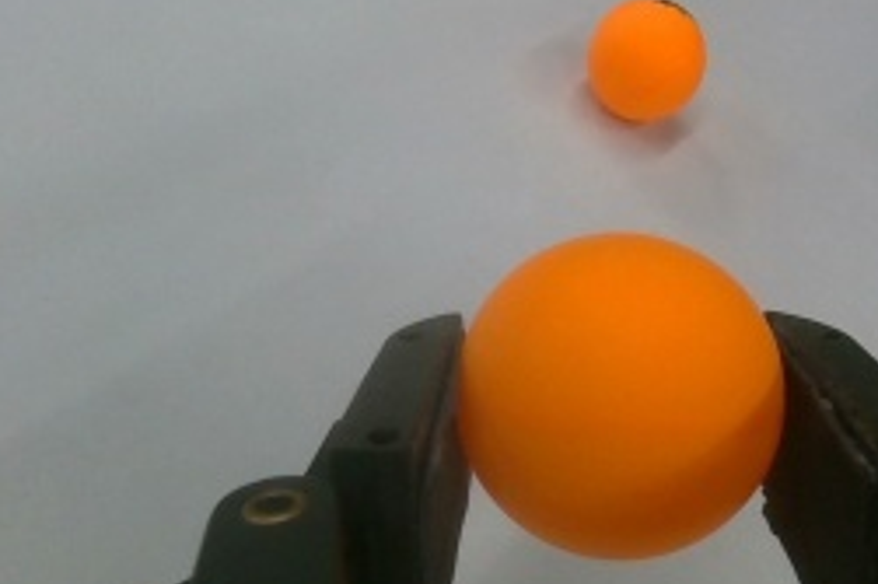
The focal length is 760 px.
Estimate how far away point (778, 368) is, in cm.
7.8
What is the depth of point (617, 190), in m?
0.252
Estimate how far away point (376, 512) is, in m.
0.074
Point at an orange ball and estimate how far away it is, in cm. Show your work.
Location: (648, 54)
Edges: (589, 59), (704, 59)
Span in pixels = 704 - 589 = 115 px
Real span ≈ 3.7 cm
Distance from the camera = focal length × real span / span in pixels = 760 × 3.7 / 115 = 24.5 cm
